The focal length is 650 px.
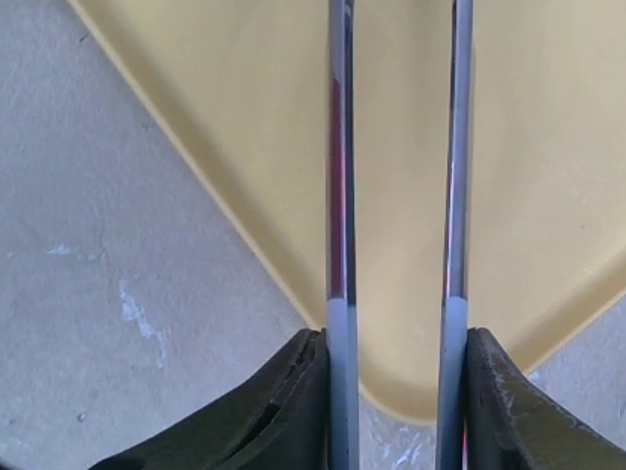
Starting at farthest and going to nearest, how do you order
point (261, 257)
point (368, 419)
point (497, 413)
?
1. point (368, 419)
2. point (261, 257)
3. point (497, 413)

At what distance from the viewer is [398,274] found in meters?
0.224

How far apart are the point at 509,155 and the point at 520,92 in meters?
0.023

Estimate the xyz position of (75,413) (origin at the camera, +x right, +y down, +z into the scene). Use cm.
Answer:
(-7.2, 5.6, 21.8)

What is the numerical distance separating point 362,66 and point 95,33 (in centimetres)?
8.0

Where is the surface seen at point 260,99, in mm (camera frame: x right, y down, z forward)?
(-16, -44, 214)

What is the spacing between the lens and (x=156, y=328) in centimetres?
21.8

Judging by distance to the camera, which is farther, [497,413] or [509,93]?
[509,93]

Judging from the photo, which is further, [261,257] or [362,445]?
[362,445]

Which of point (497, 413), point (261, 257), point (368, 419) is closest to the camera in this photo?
point (497, 413)

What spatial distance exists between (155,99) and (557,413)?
16.1cm

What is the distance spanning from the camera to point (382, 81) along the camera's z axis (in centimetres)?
21.8

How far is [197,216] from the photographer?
0.217 meters

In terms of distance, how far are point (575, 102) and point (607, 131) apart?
1.7cm

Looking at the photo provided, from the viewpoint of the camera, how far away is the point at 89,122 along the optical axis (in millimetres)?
212

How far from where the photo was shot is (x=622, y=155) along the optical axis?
0.229 m

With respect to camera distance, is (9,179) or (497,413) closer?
(497,413)

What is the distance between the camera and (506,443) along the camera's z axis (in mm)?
79

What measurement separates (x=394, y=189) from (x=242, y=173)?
5.0cm

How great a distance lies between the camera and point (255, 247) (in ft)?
0.676

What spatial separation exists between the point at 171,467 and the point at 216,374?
14.9 centimetres

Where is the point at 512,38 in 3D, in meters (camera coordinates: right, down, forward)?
(0.071, -0.070, 0.221)

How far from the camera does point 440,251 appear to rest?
0.224 metres
